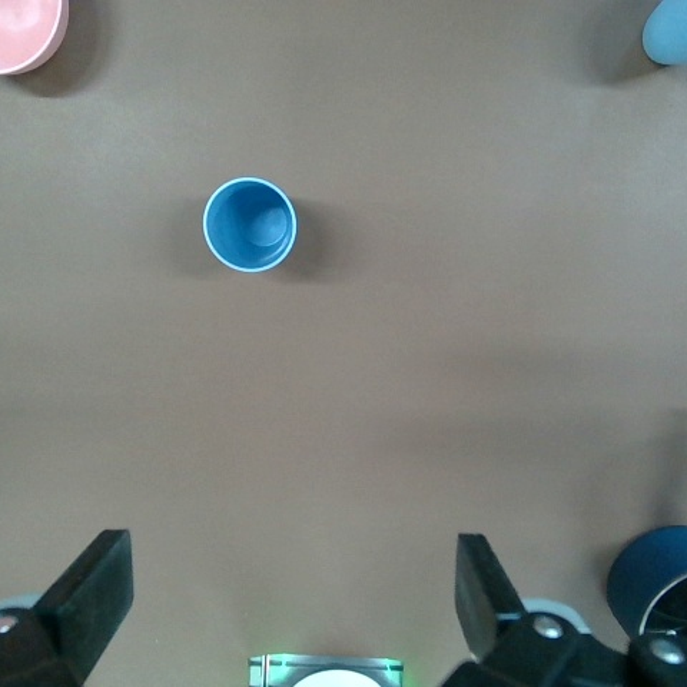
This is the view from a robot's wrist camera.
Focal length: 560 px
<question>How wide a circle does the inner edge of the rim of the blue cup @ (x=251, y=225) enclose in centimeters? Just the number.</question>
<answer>7</answer>
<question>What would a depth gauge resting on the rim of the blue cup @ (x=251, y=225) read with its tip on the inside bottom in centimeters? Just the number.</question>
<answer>10</answer>
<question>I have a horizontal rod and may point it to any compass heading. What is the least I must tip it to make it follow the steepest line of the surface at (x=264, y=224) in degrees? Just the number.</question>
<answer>3</answer>
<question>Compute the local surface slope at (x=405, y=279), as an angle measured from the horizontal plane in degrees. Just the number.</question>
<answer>0</answer>
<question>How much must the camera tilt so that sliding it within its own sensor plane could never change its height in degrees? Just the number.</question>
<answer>14</answer>
